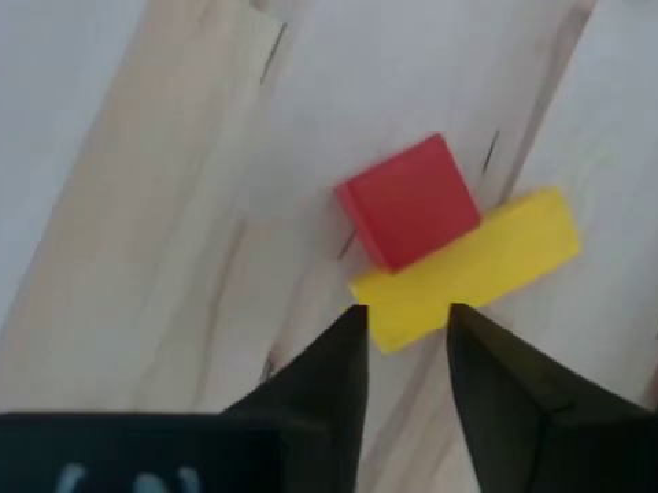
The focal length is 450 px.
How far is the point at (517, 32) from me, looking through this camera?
Roughly 14.9 cm

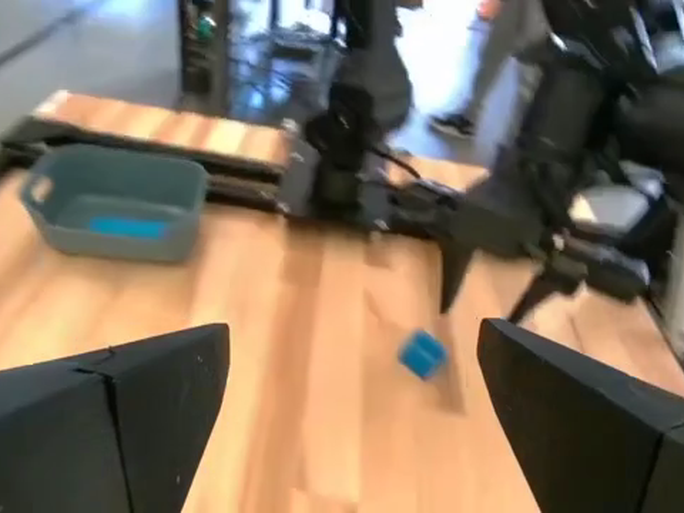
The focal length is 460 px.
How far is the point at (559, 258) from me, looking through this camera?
Roughly 33.5 cm

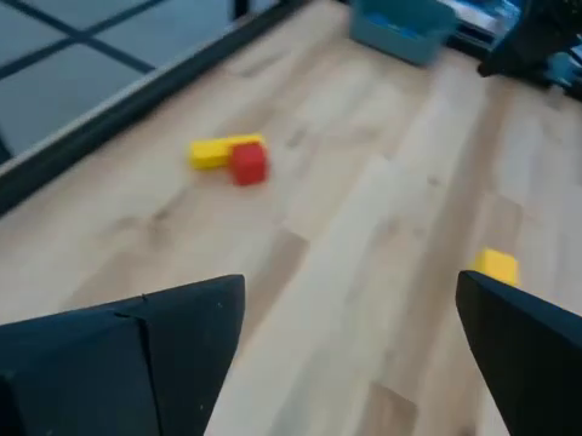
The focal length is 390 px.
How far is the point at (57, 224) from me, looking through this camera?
Roughly 33.1 cm

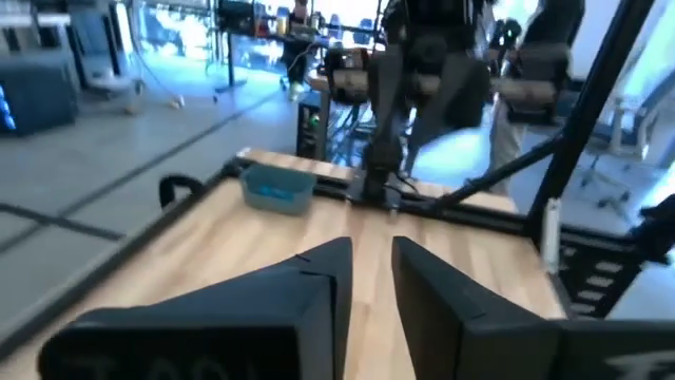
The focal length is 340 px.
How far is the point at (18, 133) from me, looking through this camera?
Roughly 272.2 cm

